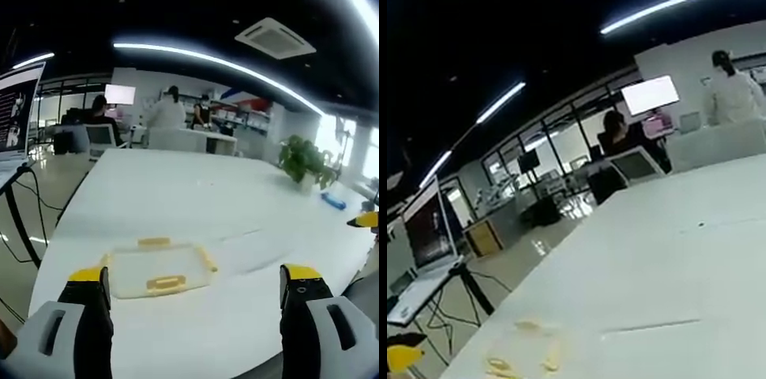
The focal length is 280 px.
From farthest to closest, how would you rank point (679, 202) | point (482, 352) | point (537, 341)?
point (679, 202) → point (482, 352) → point (537, 341)

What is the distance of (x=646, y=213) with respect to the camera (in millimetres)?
821

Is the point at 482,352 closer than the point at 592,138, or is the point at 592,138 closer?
the point at 482,352

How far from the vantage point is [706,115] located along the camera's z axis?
7.497 feet

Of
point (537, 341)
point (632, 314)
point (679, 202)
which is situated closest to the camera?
point (632, 314)

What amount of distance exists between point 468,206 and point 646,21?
175.89 inches

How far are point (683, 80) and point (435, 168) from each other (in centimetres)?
495.5

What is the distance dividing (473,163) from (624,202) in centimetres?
518.3

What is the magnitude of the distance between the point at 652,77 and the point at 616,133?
2.928m

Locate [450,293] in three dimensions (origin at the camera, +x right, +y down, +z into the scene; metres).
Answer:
(-2.024, 1.422, 3.704)

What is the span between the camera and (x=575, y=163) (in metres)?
5.242

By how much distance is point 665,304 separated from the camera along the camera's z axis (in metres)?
0.364

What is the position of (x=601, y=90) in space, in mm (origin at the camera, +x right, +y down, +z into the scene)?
(381, -1949, 5144)

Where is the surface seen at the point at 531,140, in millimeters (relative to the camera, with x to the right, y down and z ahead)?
(-952, -1022, 5527)

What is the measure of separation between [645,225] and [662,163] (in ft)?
5.164

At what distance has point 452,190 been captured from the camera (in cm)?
531.8

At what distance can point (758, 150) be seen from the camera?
966 millimetres

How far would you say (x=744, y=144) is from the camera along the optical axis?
39.33 inches

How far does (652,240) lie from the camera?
1.983ft

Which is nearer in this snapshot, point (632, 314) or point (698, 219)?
point (632, 314)

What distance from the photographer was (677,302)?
354 mm

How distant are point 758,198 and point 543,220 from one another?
4.364 m

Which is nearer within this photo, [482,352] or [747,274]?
[747,274]
